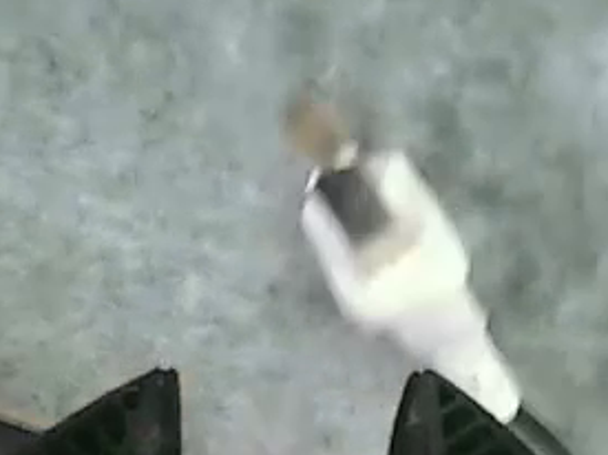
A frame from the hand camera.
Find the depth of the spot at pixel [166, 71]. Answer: ~11.9 centimeters
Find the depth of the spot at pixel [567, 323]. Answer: ~13.7 centimeters
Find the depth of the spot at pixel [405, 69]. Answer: ~11.3 centimeters
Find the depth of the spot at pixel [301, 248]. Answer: ~13.5 centimeters
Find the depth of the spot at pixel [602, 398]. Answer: ~14.7 centimeters
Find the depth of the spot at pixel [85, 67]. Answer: ~12.1 centimeters
